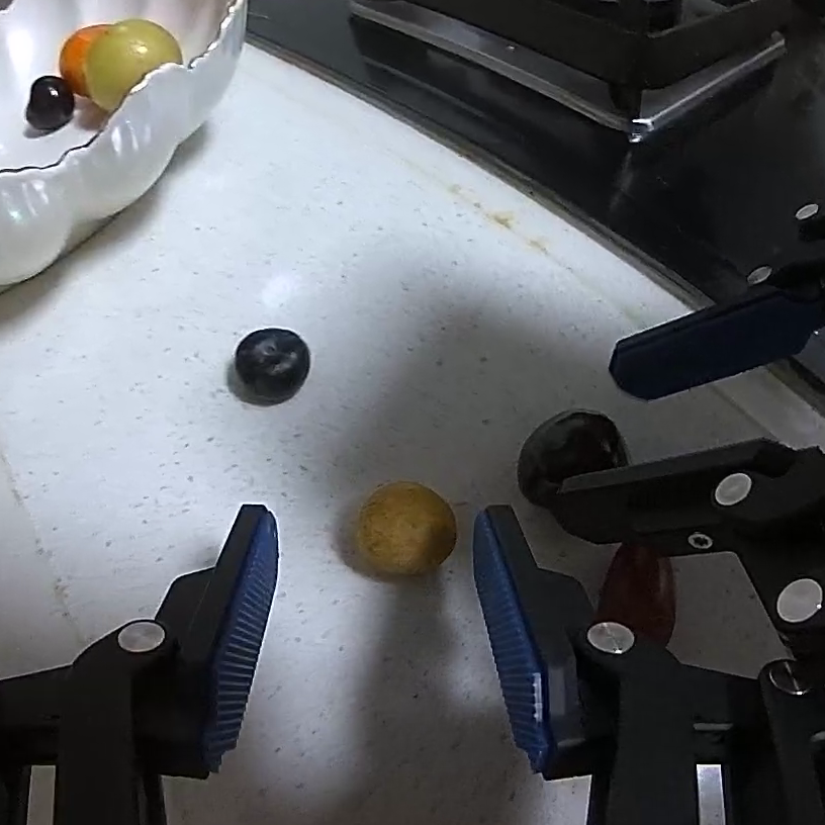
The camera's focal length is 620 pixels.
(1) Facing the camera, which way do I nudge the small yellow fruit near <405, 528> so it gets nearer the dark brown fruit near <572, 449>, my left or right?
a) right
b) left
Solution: b) left
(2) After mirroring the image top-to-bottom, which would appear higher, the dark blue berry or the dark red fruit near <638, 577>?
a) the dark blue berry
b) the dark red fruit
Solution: b) the dark red fruit
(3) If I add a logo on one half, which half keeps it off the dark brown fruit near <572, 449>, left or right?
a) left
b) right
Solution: a) left
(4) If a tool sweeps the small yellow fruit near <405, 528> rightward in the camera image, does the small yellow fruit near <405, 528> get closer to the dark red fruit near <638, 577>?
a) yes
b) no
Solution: a) yes
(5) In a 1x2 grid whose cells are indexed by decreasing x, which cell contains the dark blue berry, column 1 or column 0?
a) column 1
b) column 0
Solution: a) column 1
